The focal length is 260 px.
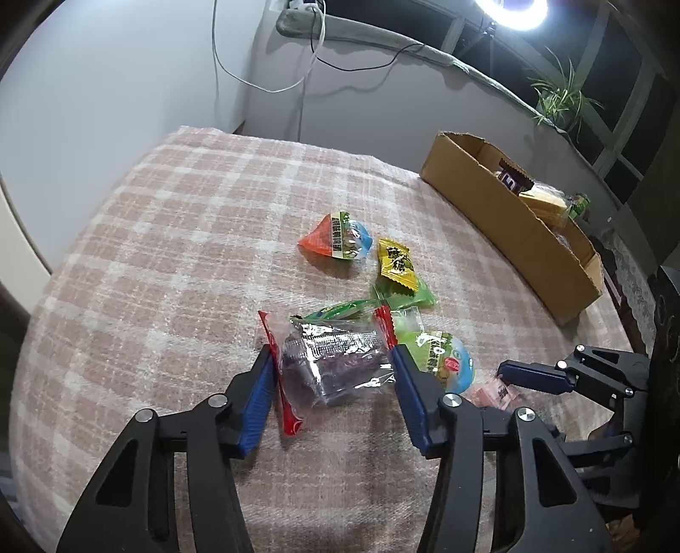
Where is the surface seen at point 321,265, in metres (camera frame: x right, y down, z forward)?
(-0.009, -0.012, 0.172)

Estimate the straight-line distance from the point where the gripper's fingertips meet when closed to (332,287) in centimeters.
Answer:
4.6

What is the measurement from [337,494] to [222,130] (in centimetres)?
60.3

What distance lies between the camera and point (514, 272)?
0.766 ft

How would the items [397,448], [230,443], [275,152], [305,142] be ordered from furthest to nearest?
[305,142] → [275,152] → [397,448] → [230,443]

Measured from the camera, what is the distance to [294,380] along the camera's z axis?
10.6cm

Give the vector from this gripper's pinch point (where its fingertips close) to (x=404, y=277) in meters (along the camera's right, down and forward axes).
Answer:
(0.047, -0.038, 0.040)

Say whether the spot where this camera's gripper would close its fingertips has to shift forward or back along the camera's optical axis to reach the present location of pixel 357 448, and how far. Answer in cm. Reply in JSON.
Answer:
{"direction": "back", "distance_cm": 2.3}

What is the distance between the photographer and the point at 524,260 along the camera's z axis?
22.2cm

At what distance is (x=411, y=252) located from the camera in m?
0.203

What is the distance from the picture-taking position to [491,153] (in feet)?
1.083

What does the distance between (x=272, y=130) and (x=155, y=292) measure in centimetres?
64.5

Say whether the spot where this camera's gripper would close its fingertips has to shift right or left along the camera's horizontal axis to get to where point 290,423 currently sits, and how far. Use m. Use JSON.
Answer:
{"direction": "left", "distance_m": 0.020}

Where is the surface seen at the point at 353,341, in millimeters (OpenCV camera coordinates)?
(8, 27, 117)

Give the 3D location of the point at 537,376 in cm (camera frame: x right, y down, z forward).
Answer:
(13.6, 6.3, 12.8)

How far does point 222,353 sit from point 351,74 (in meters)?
0.663

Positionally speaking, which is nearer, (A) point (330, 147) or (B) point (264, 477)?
(B) point (264, 477)

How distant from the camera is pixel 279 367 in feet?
0.361

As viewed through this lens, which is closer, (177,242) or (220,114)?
(177,242)

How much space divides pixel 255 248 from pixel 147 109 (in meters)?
0.231

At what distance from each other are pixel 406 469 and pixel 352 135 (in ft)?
2.350

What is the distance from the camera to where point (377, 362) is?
0.116 m

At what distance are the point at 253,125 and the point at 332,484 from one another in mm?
757

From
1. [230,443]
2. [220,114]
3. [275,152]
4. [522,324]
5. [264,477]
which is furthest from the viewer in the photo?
[220,114]

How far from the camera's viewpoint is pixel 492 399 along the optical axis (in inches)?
5.40

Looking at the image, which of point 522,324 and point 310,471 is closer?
point 310,471

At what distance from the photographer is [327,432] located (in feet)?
0.360
